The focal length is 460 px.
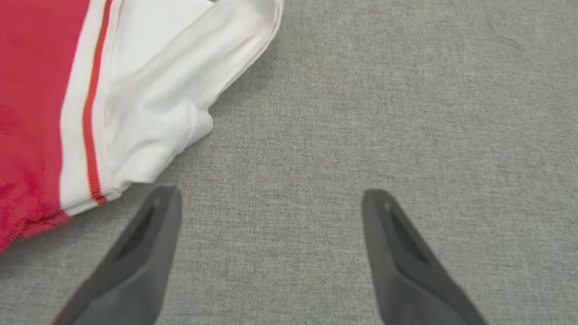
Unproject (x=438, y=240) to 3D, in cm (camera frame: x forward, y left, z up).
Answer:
(19.2, -6.1, -3.2)

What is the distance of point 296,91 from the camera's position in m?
0.22

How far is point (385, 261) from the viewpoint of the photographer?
8.9 centimetres

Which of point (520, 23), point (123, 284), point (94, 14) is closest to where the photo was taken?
point (123, 284)

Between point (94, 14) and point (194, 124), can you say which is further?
point (94, 14)

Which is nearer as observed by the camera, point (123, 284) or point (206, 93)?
point (123, 284)

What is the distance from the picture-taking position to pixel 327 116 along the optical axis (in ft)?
0.71

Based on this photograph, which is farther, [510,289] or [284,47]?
[284,47]

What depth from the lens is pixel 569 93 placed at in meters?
0.25

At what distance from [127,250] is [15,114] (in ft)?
0.43

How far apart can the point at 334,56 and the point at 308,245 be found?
10.7 cm

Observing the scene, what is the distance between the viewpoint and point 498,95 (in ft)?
0.79

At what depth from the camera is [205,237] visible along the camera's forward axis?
17.9 centimetres

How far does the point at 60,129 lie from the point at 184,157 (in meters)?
0.05

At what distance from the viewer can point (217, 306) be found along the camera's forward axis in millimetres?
166

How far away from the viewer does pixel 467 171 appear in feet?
0.70

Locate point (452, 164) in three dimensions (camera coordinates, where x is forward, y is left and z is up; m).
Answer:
(0.213, -0.075, -0.001)

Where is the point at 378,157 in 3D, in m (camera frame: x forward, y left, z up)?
(0.209, -0.040, 0.002)

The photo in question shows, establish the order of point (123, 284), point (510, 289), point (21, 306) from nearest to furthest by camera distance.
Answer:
point (123, 284) → point (21, 306) → point (510, 289)

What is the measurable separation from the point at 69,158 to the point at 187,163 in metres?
0.05

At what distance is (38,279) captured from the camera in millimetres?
162

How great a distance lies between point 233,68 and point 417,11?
13.0cm

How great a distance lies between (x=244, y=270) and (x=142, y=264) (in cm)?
9.8
